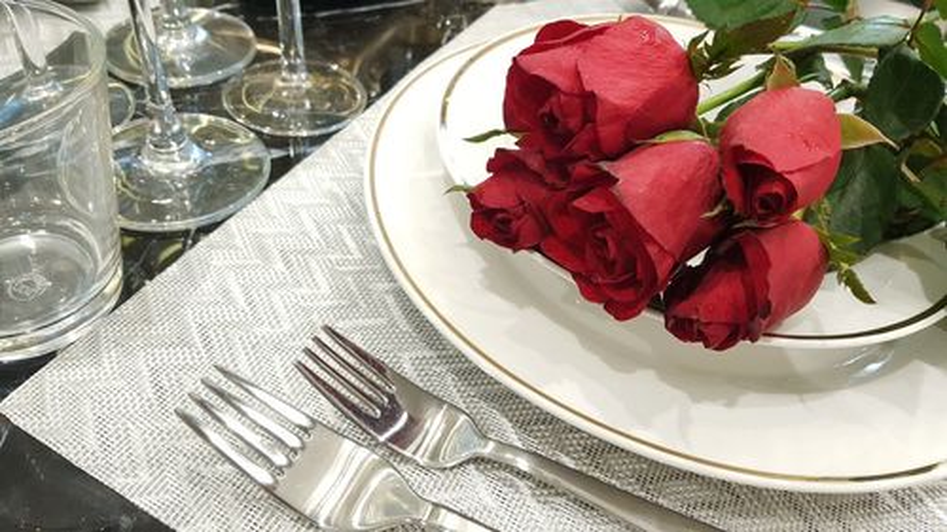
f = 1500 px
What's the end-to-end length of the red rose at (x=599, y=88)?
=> A ruler laid along the red rose at (x=599, y=88) would read about 0.059 metres.
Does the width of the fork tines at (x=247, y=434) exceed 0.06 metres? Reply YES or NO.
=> NO
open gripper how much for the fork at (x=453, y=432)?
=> The fork at (x=453, y=432) is approximately 0.021 metres in width.
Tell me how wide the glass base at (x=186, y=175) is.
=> In reality, the glass base at (x=186, y=175) is 0.065 metres wide.
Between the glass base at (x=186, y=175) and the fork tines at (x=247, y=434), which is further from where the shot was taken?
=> Given the fork tines at (x=247, y=434) and the glass base at (x=186, y=175), the farther one from the lens is the glass base.
